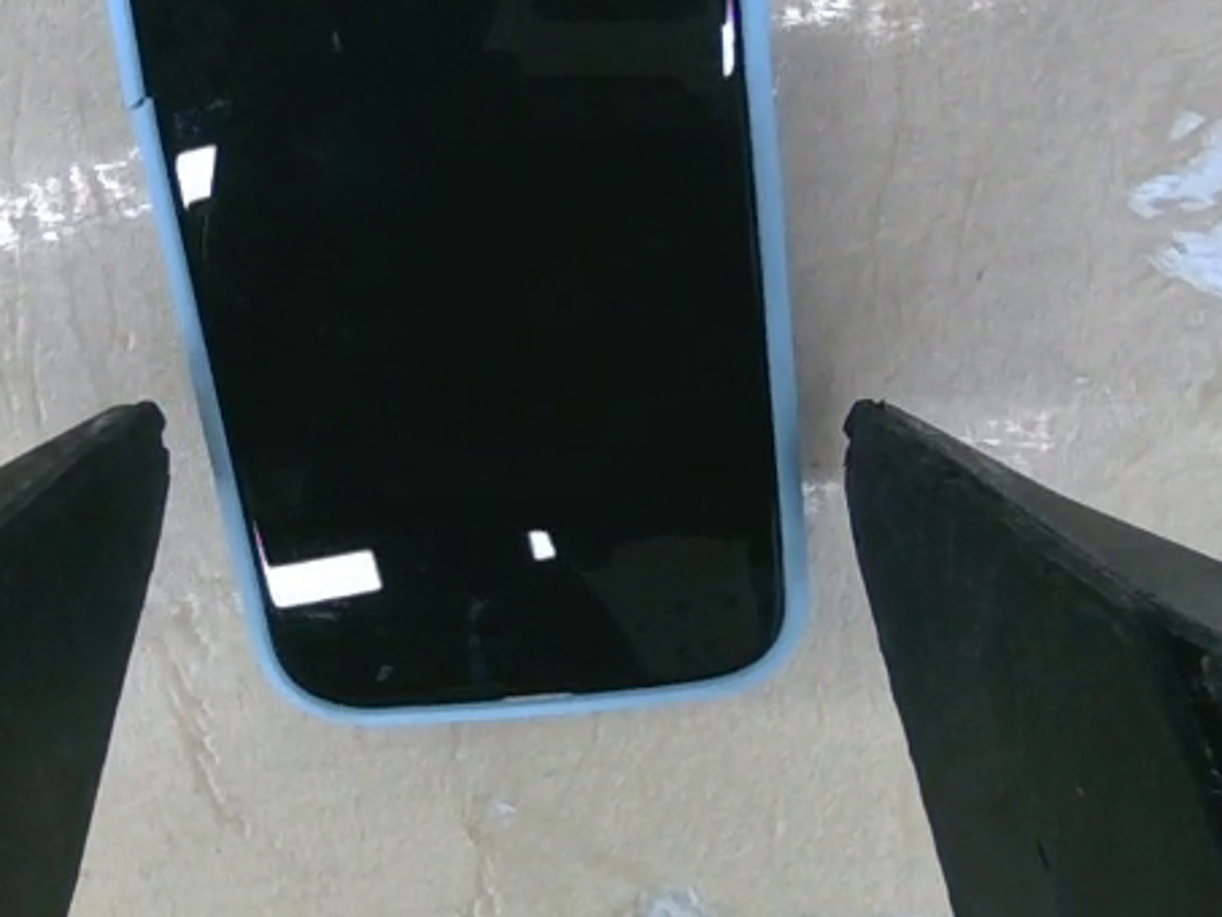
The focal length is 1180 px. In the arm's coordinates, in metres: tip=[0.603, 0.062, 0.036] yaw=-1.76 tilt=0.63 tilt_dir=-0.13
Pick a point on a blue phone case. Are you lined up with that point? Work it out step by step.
Blue phone case: pixel (122, 25)
Where the gripper would land, going straight down: (498, 487)
Offset right in the image ≈ -0.044 m
Offset up in the image ≈ 0.058 m
Image right, in the arm's axes = (cos(yaw), sin(yaw)) = (cos(-1.76), sin(-1.76)) = (-0.188, -0.982)
Image up, in the arm's axes = (-sin(yaw), cos(yaw)) = (0.982, -0.188)
Move = offset right × image right + offset up × image up = -0.044 × (-0.188, -0.982) + 0.058 × (0.982, -0.188) = (0.065, 0.032) m
New position = tip + move = (0.603, 0.062) + (0.065, 0.032) = (0.668, 0.094) m
Length of the move = √(0.065² + 0.032²) = 0.072 m
Lined up (within 0.02 m)? 0.072 ≥ 0.02, so no
